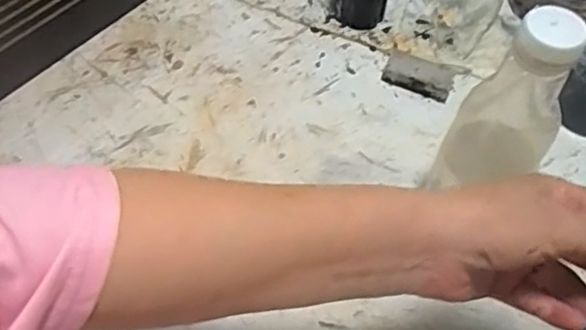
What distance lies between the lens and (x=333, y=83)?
669 millimetres

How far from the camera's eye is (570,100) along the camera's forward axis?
0.62 m

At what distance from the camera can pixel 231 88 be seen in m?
0.66

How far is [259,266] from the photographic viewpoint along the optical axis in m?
0.30

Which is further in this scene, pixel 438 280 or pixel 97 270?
pixel 438 280

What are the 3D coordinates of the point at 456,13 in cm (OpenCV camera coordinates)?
(18.3, -17.1, 71.2)

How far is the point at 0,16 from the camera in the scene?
654mm

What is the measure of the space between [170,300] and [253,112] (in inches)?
14.32

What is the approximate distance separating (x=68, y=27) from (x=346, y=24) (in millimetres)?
301

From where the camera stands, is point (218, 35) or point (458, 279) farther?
point (218, 35)

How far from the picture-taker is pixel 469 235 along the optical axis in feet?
0.96

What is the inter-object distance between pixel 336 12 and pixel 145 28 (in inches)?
8.58

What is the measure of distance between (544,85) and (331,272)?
10.22 inches

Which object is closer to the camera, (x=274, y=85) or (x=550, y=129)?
(x=550, y=129)

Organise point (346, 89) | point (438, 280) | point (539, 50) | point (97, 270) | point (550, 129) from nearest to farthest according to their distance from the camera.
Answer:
point (97, 270), point (438, 280), point (539, 50), point (550, 129), point (346, 89)

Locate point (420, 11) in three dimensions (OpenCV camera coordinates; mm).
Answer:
(145, -176, 725)

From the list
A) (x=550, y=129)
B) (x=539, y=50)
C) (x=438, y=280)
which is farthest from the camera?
(x=550, y=129)

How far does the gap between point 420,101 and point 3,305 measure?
0.48 metres

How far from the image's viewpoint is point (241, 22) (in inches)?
28.25

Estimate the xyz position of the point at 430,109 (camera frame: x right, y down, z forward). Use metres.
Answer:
(0.140, -0.057, 0.652)

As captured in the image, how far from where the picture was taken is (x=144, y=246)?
0.28m

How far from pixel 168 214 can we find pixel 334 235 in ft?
0.26

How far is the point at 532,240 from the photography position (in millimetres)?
295
